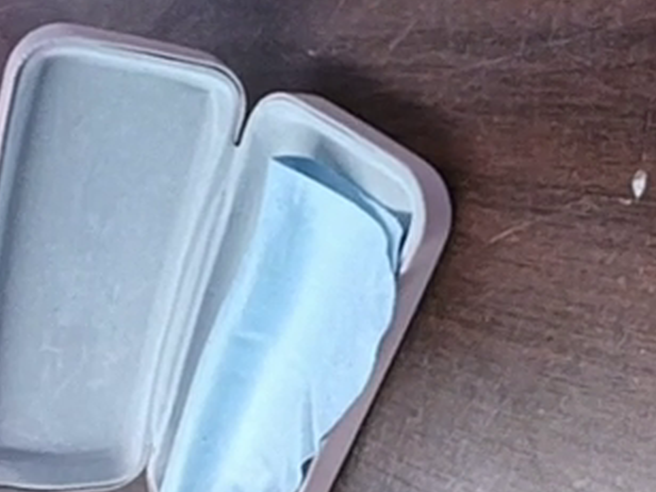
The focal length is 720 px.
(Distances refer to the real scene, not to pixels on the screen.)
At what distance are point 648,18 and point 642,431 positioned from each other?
89 millimetres

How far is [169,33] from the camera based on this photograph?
26.5cm

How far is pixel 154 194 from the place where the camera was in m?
0.208

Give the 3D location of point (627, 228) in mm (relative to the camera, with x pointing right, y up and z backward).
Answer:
(63, 3, -144)

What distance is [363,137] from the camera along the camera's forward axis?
0.177 m

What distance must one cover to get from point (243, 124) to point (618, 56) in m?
0.111

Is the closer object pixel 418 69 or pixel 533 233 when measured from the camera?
pixel 533 233

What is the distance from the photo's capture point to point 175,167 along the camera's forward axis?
0.676 feet

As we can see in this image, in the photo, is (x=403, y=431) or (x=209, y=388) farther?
(x=209, y=388)

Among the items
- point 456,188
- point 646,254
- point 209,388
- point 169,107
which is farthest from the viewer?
point 209,388

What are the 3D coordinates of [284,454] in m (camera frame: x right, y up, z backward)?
(-0.013, -0.061, -0.208)

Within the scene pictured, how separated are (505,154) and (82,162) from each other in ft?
0.367

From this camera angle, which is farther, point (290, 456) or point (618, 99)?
point (290, 456)

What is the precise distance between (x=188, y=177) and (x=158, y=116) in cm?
2.3

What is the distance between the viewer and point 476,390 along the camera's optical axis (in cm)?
17.3

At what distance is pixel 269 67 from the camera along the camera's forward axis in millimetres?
223

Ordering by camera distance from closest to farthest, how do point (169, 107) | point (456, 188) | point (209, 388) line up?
point (456, 188) → point (169, 107) → point (209, 388)

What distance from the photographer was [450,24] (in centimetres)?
17.4

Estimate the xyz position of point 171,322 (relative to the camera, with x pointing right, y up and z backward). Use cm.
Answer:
(-5.1, -2.5, -23.2)

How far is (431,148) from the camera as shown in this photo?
179 mm

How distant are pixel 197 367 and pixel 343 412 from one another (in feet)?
0.219

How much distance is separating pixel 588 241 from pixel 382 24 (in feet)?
0.272

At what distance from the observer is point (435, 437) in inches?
7.18
